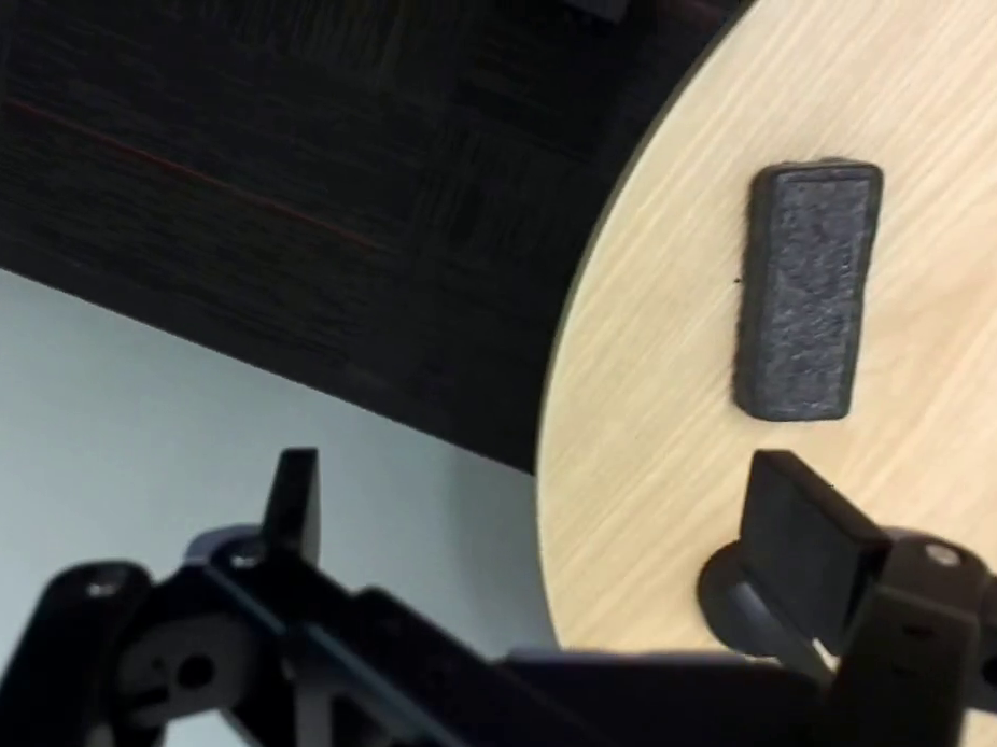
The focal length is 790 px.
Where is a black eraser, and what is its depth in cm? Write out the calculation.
Pixel: (817, 200)
Edges: (794, 420), (819, 162)
Size in pixels = sqrt((819 - 794)**2 + (420 - 162)**2) = 259 px
True size ~ 12.3 cm
Depth = focal length * true size / size in pixels = 790 * 12.3 / 259 = 37.5 cm
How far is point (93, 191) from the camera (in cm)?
116.2
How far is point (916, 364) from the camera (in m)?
0.41
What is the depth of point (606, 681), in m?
0.09
